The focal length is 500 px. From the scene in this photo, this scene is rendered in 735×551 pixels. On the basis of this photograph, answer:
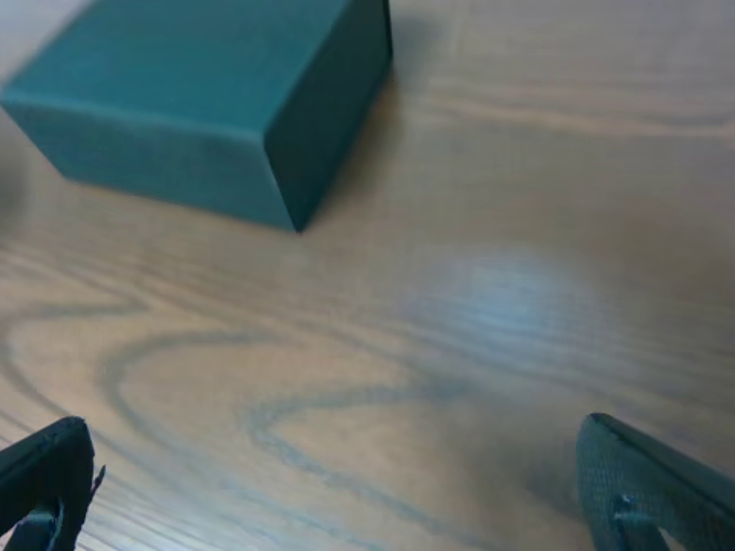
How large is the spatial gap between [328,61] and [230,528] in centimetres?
25.0

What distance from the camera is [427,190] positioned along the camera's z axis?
0.313 metres

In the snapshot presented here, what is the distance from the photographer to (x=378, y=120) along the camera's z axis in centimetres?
35.4

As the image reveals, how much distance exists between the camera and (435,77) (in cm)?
37.0

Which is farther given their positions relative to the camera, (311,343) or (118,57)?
(118,57)

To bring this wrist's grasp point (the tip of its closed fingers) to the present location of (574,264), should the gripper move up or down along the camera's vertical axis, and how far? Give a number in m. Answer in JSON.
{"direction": "up", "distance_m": 0.041}

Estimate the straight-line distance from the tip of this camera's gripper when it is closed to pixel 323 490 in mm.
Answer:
148

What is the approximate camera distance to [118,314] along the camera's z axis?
0.294 metres

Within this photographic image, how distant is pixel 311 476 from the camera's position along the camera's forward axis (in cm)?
23.1

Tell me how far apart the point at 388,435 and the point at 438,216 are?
0.132 metres

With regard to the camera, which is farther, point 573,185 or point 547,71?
point 547,71

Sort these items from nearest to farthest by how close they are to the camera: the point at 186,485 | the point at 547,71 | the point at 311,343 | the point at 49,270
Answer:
the point at 186,485 < the point at 311,343 < the point at 49,270 < the point at 547,71

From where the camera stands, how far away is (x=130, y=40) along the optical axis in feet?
0.976

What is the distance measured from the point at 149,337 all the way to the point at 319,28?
20.3cm

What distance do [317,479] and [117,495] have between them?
0.336 ft

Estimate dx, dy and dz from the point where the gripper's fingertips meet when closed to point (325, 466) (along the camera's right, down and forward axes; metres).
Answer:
(-0.012, 0.055, 0.138)

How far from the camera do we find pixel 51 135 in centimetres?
30.7

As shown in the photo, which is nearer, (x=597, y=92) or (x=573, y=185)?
(x=573, y=185)

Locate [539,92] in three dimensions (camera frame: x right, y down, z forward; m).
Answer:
(0.116, -0.125, 0.347)

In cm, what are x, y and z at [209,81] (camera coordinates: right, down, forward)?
(-8.7, -10.6, 26.5)

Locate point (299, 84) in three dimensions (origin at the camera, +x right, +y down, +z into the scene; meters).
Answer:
(-0.036, -0.100, 0.258)

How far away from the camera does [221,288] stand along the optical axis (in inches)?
11.58

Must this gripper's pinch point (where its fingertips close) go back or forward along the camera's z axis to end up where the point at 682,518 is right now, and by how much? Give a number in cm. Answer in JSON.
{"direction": "back", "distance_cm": 2.4}

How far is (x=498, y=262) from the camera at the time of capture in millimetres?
280

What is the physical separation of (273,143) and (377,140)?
4.39 inches

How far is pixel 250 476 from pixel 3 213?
0.292 meters

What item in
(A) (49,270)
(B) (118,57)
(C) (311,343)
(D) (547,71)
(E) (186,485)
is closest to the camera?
(E) (186,485)
